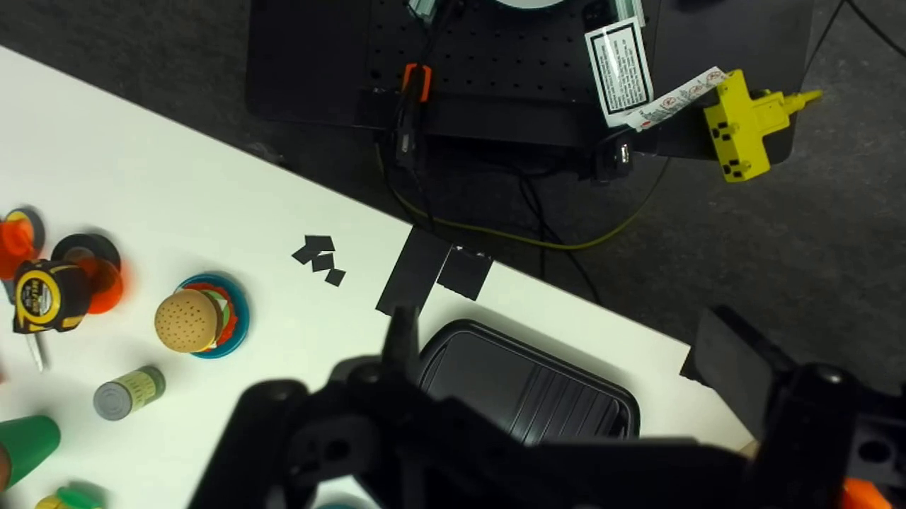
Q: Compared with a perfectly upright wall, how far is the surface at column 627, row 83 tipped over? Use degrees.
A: 75 deg
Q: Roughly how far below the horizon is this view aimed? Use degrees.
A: 85 deg
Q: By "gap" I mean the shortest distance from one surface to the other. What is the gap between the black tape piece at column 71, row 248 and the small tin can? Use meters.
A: 0.119 m
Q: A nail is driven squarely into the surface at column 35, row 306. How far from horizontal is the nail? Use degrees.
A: 82 deg
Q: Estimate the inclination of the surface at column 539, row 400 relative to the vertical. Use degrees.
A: 88 deg
